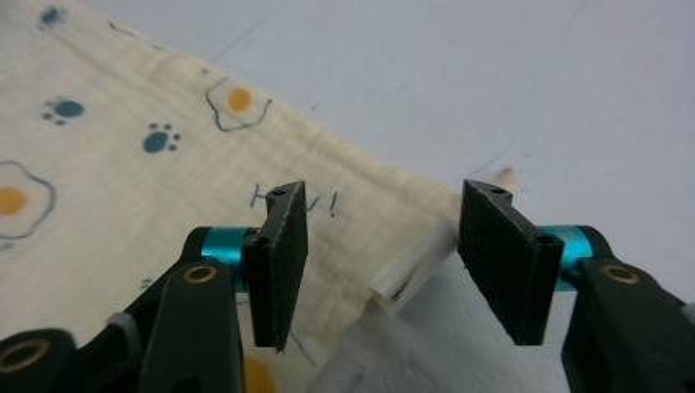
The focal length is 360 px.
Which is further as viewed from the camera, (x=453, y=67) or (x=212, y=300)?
(x=453, y=67)

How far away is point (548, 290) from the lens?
65mm

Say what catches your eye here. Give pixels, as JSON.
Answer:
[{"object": "small white tag", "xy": [418, 274]}]

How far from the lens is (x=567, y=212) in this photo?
0.405 feet

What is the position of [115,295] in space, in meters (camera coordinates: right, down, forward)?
(-0.074, 0.032, 0.114)

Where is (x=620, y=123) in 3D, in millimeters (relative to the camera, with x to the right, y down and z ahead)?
(110, -29, 143)

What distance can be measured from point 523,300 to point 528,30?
0.157 meters

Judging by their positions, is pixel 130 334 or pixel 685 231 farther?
pixel 685 231

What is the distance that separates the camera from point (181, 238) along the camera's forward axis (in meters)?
0.123

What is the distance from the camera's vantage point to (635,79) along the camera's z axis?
0.155 metres

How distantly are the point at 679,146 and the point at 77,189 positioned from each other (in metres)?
0.231

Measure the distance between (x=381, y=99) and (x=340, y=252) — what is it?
7.3 cm

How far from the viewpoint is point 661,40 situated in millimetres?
167

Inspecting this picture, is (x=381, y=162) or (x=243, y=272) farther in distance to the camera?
(x=381, y=162)

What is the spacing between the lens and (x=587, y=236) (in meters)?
0.075

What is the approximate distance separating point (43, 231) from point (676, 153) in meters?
0.235

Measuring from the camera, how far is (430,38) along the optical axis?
0.564ft

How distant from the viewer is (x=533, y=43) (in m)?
0.168
